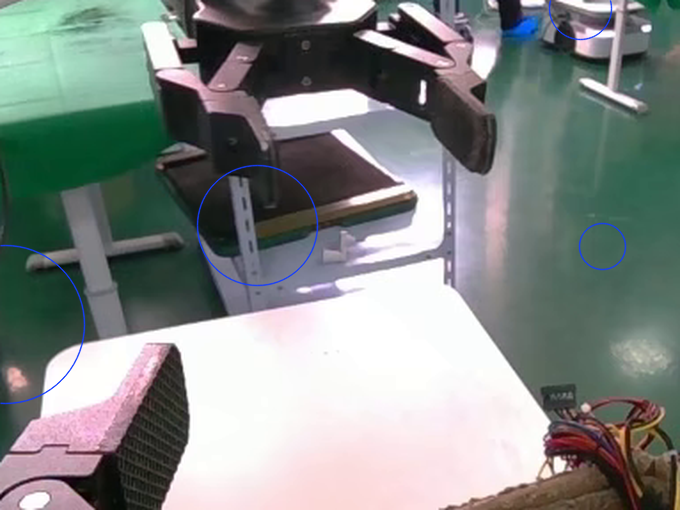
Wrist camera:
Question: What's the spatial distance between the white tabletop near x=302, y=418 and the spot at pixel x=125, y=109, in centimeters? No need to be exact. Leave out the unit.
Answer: 65

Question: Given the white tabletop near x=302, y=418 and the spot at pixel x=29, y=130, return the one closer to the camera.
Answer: white tabletop near x=302, y=418

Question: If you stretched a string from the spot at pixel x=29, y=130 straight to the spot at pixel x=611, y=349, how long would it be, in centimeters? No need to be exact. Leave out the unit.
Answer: 156

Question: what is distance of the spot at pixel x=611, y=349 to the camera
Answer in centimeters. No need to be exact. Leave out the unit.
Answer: 209

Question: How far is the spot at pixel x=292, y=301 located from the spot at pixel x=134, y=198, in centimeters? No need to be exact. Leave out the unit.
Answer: 152

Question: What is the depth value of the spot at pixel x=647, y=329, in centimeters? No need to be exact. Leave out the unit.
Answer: 216

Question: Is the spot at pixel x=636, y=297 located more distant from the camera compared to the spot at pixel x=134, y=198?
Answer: no

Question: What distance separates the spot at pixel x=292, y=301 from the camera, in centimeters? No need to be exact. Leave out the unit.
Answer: 171

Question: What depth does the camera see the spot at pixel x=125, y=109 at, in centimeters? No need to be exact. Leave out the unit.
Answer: 130

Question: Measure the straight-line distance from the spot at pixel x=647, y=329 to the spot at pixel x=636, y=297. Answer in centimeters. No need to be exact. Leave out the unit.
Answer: 17

